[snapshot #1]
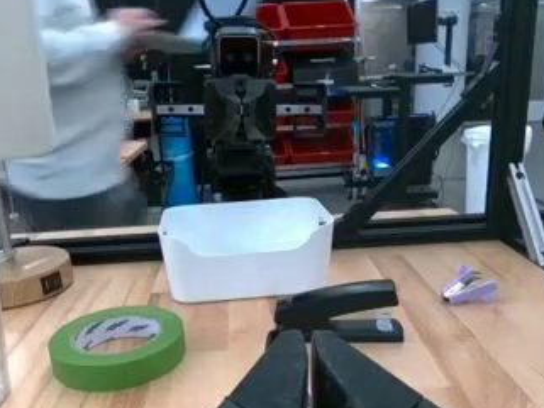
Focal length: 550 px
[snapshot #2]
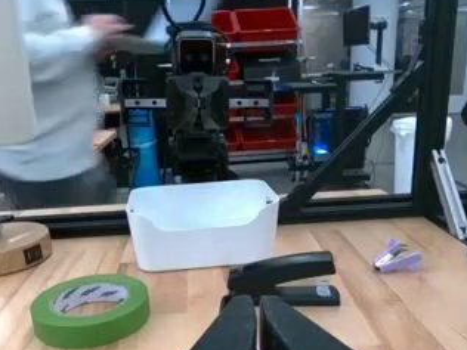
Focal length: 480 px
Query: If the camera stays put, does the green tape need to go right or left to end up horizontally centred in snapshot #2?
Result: right
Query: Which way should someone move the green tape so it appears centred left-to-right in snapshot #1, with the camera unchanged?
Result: right
